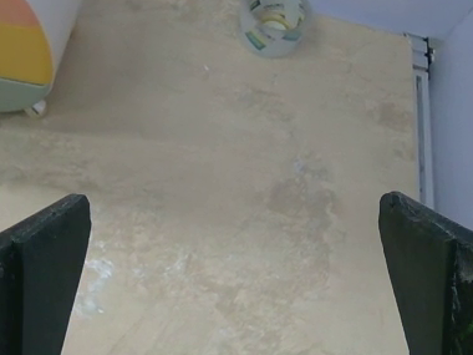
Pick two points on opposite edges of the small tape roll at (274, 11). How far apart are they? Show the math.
Real size ~ 9.6 cm
Opposite edges: (240, 19), (311, 19)
Size in pixels = 311 - 240 = 71 px
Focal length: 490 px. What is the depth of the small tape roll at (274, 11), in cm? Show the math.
Depth = focal length * real size / size in pixels = 490 * 9.6 / 71 = 66.3 cm
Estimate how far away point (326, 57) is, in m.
0.679
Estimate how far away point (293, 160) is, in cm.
59.4
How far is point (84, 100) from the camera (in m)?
0.578
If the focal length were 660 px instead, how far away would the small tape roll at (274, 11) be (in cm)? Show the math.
Depth = focal length * real size / size in pixels = 660 * 9.6 / 71 = 89.2 cm
